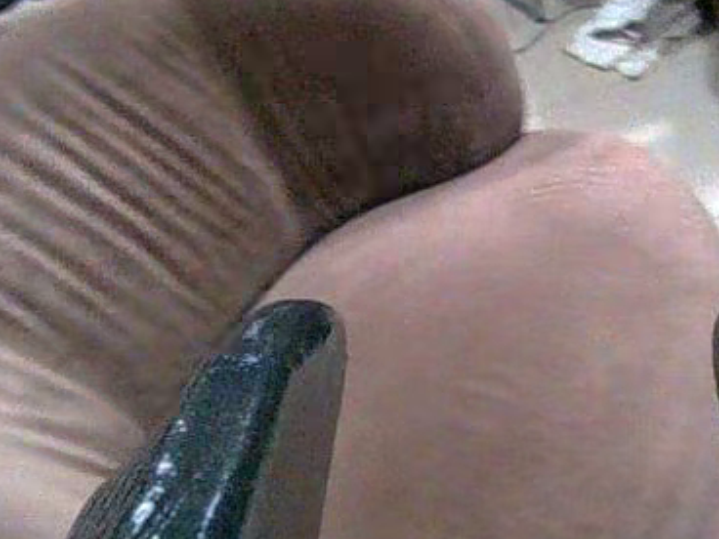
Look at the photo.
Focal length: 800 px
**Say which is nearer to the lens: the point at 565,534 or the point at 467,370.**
point at 565,534

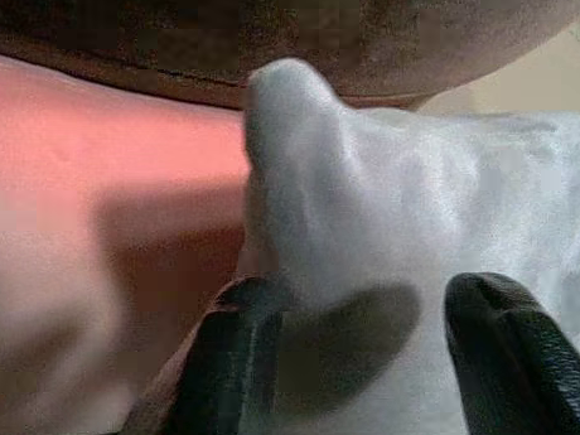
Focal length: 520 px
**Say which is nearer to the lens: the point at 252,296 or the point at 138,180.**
point at 252,296

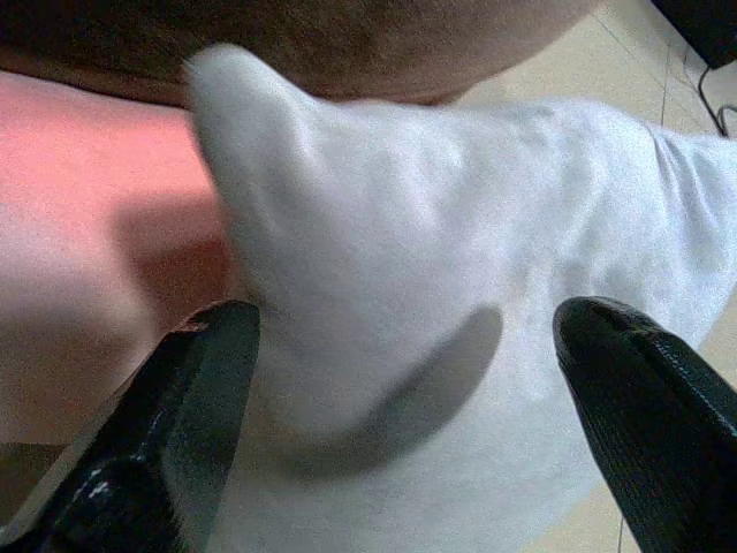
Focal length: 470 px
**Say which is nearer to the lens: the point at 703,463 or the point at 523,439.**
point at 703,463

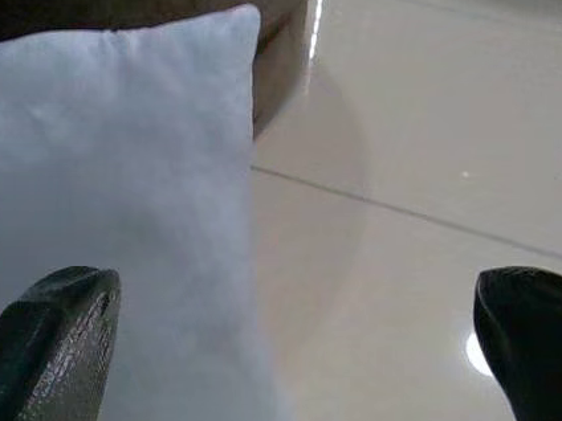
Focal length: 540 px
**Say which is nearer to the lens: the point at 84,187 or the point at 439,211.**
point at 84,187

